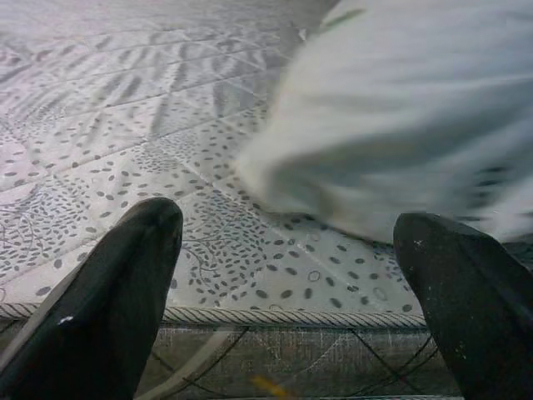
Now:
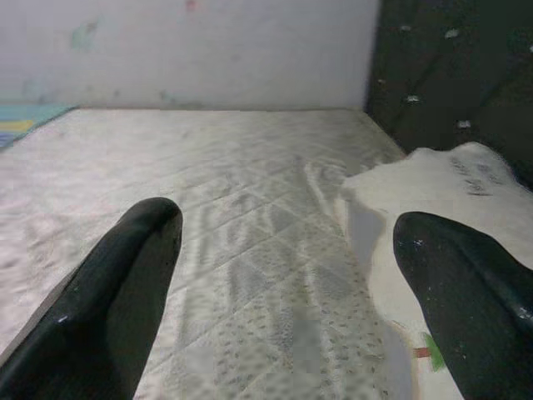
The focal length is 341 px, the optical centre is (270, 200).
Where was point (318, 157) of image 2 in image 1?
[315, 25]
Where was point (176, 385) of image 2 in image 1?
[145, 166]
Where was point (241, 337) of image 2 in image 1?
[228, 137]
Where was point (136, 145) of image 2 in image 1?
out of view
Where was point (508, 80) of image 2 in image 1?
out of view
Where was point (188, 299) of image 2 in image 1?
[163, 105]
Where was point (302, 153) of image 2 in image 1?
[297, 21]
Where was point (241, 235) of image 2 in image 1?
[227, 67]
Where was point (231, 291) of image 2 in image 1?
[215, 104]
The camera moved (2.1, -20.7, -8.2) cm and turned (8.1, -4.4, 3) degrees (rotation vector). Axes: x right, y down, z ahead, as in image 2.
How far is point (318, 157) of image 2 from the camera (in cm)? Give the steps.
Match in image 1: (315, 25)
Lens distortion: small
Corrected for the turn = (315, 25) rotated by (-8.1, 4.4, -3) degrees = (331, 78)
Disparity in y = 78 - 157 = -79 px
Pixels from centre = 78 - 200 = -122 px
Depth = (focal length · move down - pixels from centre · move ahead) / disparity = (341 · (-20.7) - (-122) · (-8.2)) / (-79) = (-7058.7 - 1000.4) / (-79) = -8059.1 / (-79) = 102.0 cm
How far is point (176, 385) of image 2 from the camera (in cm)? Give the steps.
Match in image 1: (145, 166)
Lens distortion: small
Corrected for the turn = (145, 166) rotated by (-8.1, 4.4, -3) degrees = (174, 220)
Disparity in y = 220 - 385 = -165 px
Pixels from centre = 220 - 200 = 20 px
Depth = (focal length · move down - pixels from centre · move ahead) / disparity = (341 · (-20.7) - 20 · (-8.2)) / (-165) = (-7058.7 - (-164)) / (-165) = -6894.7 / (-165) = 41.8 cm
